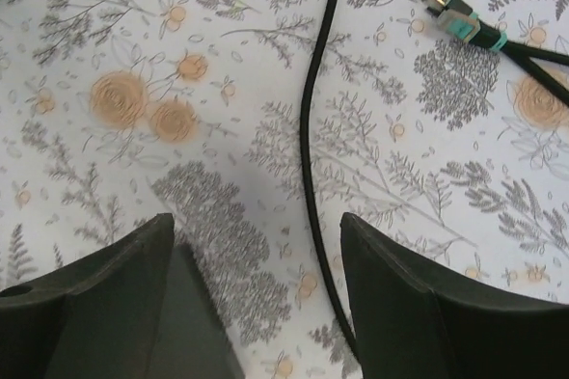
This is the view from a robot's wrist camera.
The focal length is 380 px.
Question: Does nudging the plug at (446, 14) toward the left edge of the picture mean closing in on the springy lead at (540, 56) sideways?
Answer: no

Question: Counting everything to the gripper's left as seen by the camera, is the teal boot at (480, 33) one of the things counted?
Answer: no

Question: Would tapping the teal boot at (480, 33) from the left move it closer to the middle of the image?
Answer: no

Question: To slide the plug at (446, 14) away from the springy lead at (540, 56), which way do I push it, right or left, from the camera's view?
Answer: left

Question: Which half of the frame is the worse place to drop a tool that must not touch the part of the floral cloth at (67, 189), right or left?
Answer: left

